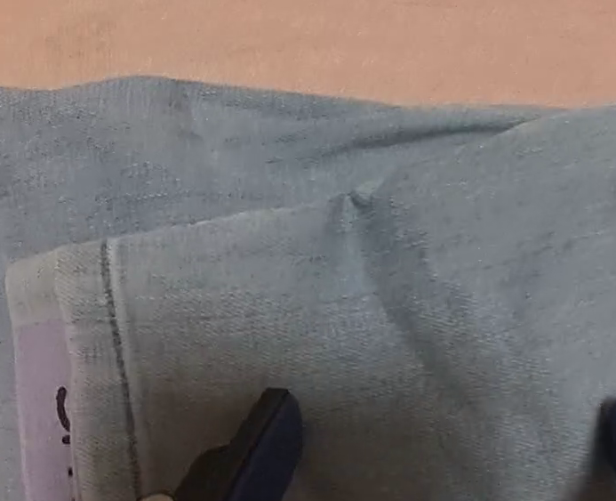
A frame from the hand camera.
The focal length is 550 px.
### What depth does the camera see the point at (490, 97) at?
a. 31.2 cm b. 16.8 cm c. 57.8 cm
b.

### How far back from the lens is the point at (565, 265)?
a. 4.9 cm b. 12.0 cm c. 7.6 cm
b.

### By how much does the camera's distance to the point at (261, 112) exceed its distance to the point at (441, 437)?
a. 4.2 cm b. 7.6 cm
a.

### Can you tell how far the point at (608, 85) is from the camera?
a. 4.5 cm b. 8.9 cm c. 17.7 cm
c.

